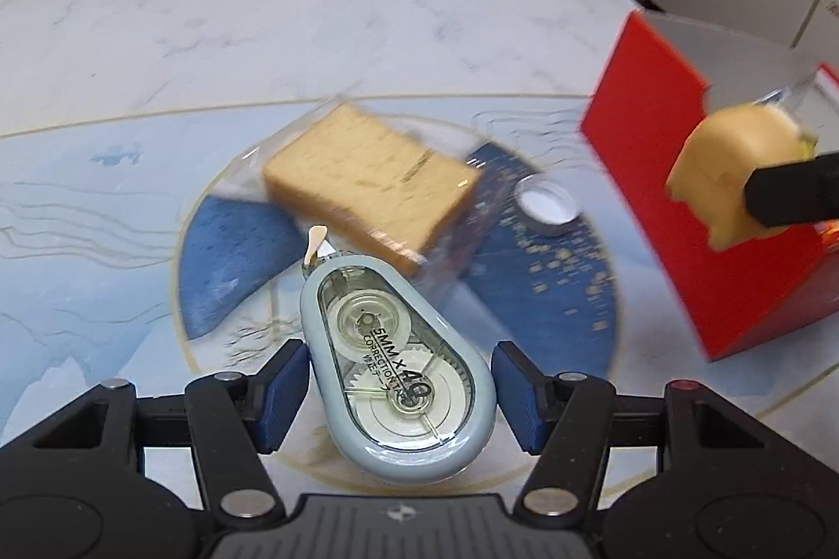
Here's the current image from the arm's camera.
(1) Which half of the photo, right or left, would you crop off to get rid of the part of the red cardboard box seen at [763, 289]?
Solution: right
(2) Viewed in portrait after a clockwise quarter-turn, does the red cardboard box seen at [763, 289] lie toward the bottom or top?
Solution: bottom
